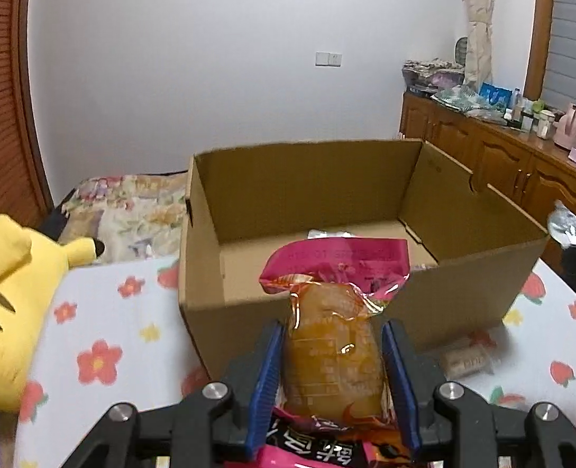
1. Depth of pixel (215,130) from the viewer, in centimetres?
~196.7cm
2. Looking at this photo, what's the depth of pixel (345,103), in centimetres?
~205.7cm
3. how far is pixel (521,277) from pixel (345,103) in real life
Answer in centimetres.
~204.1cm
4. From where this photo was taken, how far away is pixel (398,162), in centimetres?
~41.8cm
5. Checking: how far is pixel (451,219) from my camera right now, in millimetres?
~358mm
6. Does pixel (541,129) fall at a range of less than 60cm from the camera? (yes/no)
No
